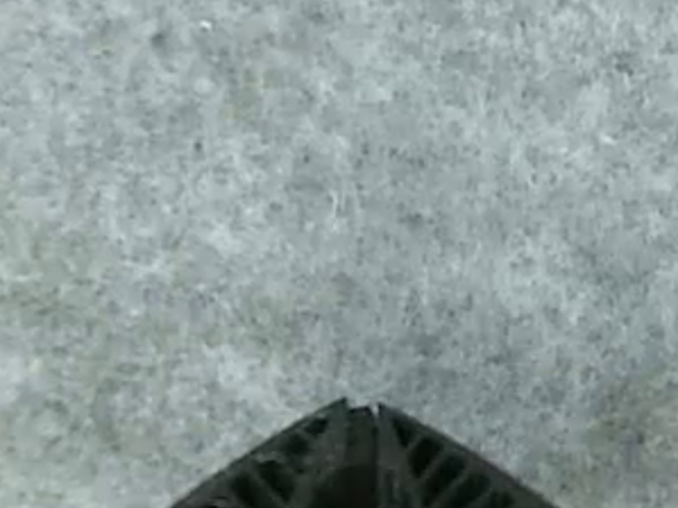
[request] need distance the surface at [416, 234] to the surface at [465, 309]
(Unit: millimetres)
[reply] 12
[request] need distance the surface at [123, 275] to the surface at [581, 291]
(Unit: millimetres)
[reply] 61
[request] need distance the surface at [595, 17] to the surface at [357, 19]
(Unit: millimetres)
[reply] 33
